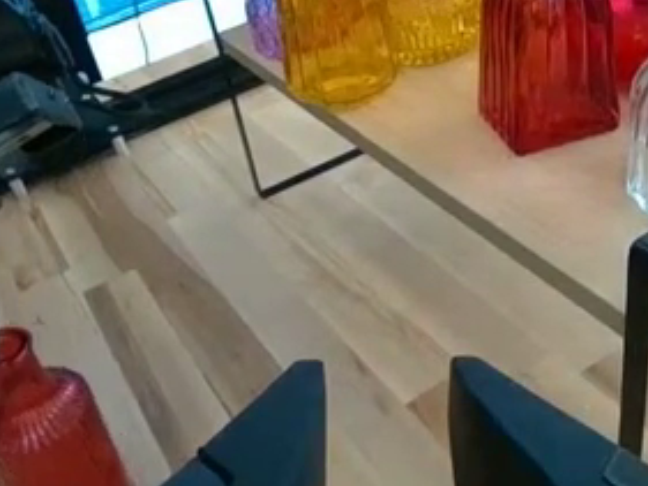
What's the z-distance of the spot at x=328, y=365 from the camera? Tell me briefly.
Roughly 47.3 cm.
What's the camera depth reading for the spot at x=107, y=261? Tell me briefly.
Close to 61.2 cm.
please estimate depth for the spot at x=134, y=54
Tell me briefly.
Maybe 105.9 cm.
Range to the spot at x=98, y=210? Tell me briefly.
Around 67.9 cm.
Estimate the distance from the camera to the spot at x=633, y=3. Answer in a sentence.
I'd estimate 34.4 cm.
Let me know the depth of the spot at x=102, y=484. Tell me briefly.
37.0 cm, roughly.
